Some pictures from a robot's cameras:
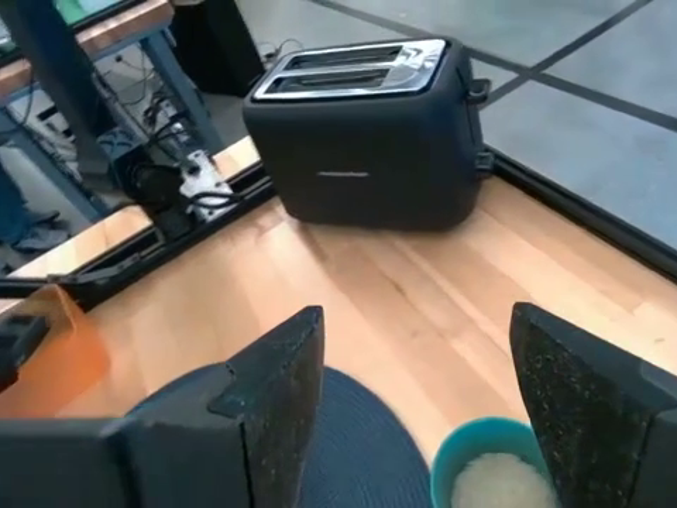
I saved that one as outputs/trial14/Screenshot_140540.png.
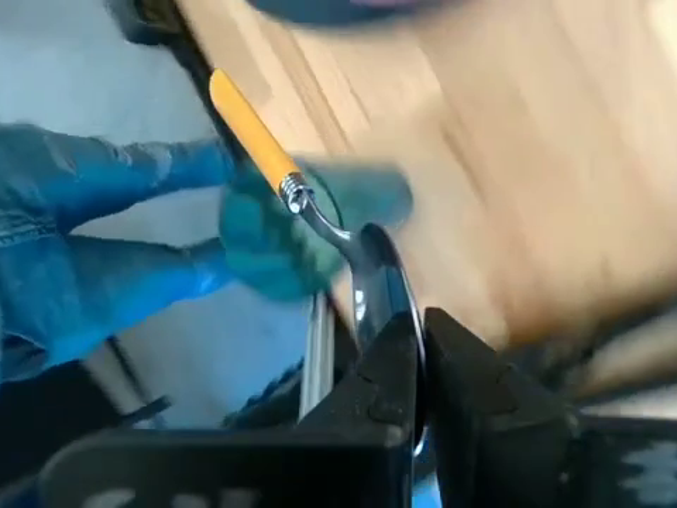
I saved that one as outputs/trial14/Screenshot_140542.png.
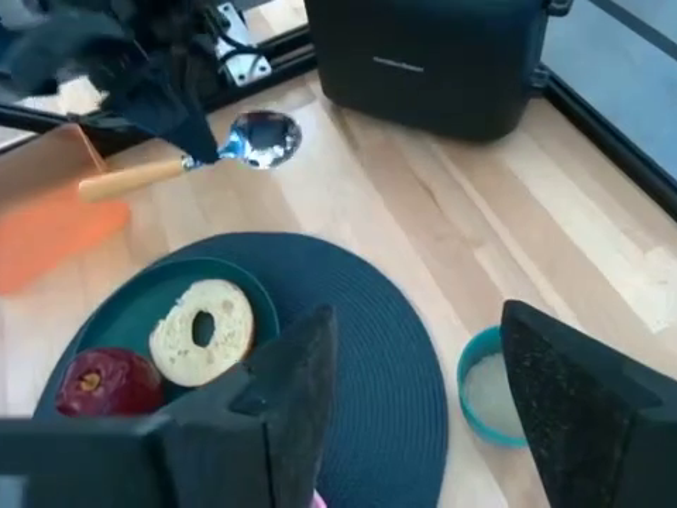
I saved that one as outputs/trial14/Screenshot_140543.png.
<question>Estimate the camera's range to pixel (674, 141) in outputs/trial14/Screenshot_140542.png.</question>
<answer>About 1.0 feet.</answer>
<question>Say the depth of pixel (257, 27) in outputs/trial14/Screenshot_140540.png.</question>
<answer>Somewhere near 12.1 feet.</answer>
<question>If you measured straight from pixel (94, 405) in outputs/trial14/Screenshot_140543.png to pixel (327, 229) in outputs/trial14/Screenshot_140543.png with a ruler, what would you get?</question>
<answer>The distance is about 0.9 feet.</answer>
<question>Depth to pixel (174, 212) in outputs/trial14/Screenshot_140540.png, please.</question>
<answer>About 2.0 feet.</answer>
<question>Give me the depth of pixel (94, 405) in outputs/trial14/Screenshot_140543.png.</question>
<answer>It's 1.2 feet away.</answer>
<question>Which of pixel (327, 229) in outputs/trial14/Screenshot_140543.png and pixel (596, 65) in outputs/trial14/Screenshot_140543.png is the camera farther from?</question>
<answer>Pixel (596, 65) in outputs/trial14/Screenshot_140543.png is further away.</answer>
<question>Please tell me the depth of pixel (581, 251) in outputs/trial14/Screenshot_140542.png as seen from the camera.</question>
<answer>Approximately 1.1 feet.</answer>
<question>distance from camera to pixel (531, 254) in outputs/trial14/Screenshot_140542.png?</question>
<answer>Its depth is about 1.2 feet.</answer>
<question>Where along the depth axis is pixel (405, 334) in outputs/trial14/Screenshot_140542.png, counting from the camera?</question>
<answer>About 0.3 feet.</answer>
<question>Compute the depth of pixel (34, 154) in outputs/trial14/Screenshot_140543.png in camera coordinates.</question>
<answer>1.8 feet from the camera.</answer>
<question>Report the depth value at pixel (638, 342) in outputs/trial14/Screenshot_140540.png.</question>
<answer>About 1.2 feet from the camera.</answer>
